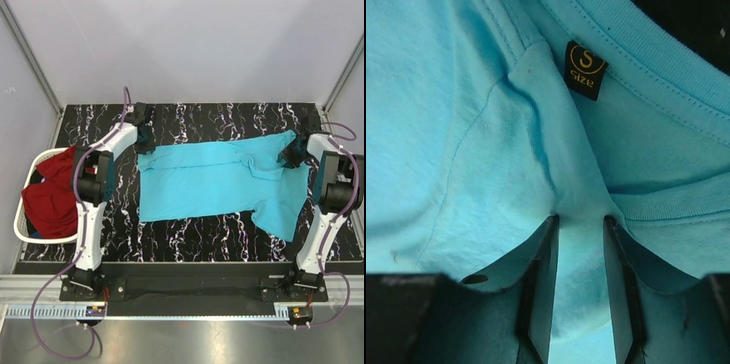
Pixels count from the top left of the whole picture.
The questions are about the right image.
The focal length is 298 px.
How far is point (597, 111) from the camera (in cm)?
12.7
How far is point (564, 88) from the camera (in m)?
0.123
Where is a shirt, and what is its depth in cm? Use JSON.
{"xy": [452, 114], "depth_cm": 14.9}
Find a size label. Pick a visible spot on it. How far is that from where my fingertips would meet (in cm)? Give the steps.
Where the fingertips would meet: pixel (580, 224), depth ≈ 14.9 cm
Size label: pixel (586, 71), depth ≈ 11.6 cm
Forward = object depth - fingertip depth = 11.6 - 14.9 = -3.3 cm
Right of the fingertips ≈ 0.3 cm
Down from the fingertips ≈ -6.4 cm
Distance = sqrt(forward^2 + right^2 + down^2) = sqrt((-3.3)^2 + 0.3^2 + (-6.4)^2) = 7.2 cm
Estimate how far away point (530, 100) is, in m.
0.133
